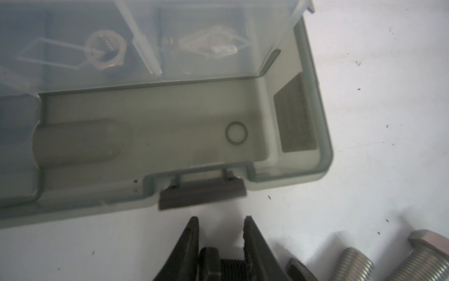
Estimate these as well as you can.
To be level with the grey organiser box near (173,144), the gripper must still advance 3.0 centimeters.
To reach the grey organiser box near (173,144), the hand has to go left.
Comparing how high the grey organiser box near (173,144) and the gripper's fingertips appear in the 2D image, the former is higher.
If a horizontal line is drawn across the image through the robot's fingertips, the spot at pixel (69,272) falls below it.
